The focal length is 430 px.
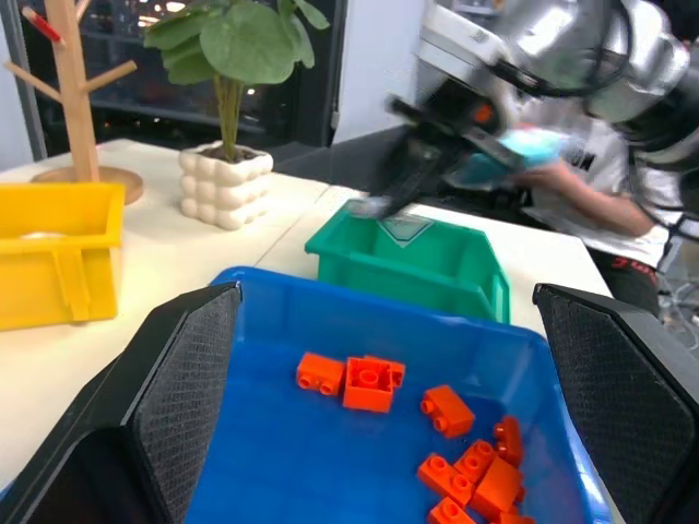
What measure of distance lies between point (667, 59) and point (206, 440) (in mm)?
350

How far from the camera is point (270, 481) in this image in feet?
0.76

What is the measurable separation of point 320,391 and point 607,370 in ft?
0.78

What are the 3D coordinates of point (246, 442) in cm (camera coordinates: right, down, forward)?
(-5.9, 10.5, 25.1)

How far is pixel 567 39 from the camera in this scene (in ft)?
0.84

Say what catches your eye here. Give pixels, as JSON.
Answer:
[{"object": "green bin", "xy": [421, 263]}]

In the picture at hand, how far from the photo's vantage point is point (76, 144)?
51.2cm

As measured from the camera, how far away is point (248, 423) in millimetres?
264

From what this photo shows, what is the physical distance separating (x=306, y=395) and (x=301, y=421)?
2.2 cm

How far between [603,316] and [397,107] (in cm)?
25.4

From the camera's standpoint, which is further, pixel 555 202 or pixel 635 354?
pixel 555 202

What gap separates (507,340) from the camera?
0.974 feet

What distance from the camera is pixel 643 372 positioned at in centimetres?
6.4

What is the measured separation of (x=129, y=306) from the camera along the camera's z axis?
36.7 centimetres

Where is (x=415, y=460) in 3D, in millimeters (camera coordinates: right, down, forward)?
(41, 117, 256)

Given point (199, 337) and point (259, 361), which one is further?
point (259, 361)

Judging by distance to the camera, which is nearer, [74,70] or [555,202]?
[74,70]

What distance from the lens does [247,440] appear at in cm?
25.3
